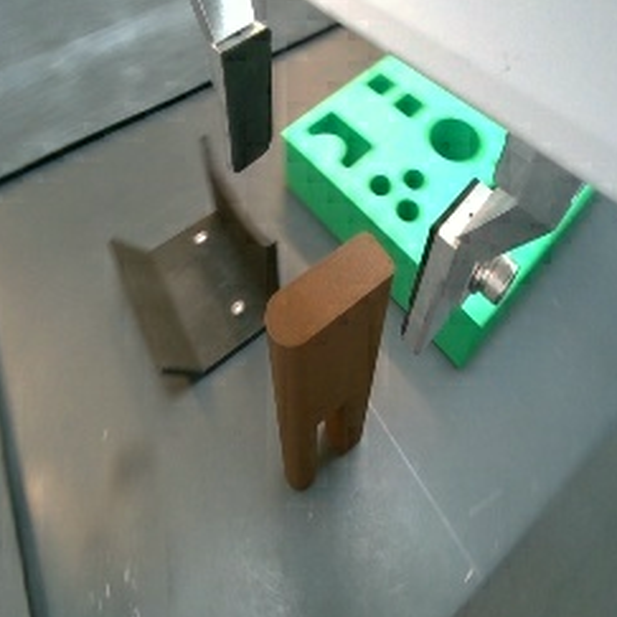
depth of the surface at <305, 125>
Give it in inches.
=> 15.5 in
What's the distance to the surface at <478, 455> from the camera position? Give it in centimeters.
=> 29.8 cm
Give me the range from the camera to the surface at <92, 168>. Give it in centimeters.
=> 44.2 cm
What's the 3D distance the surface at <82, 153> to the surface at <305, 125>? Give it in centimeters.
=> 26.8 cm
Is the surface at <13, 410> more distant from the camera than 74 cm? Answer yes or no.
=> no
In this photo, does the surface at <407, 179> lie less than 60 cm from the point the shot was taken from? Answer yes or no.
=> yes
